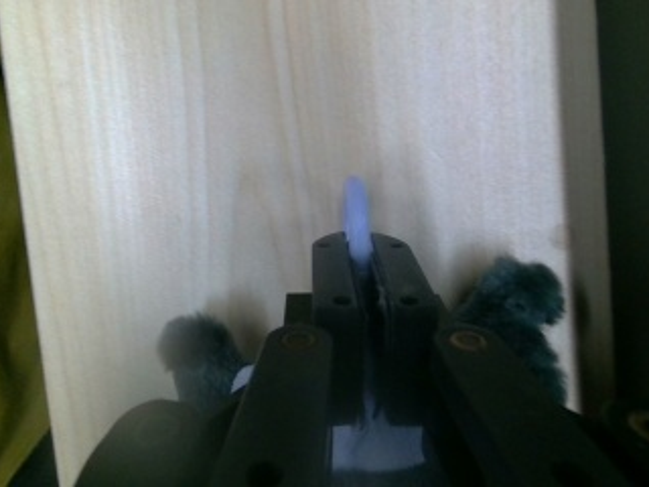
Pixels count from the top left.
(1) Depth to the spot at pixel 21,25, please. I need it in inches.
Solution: Roughly 5 inches from the viewpoint.
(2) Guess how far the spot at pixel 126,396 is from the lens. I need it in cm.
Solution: About 13 centimetres.
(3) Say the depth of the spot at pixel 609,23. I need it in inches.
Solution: 4 inches from the camera.
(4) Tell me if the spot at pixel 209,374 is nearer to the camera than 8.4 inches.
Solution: yes
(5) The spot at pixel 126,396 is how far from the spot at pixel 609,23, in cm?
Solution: Estimated: 16 centimetres.
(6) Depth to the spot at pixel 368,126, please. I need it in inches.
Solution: 5 inches or so.
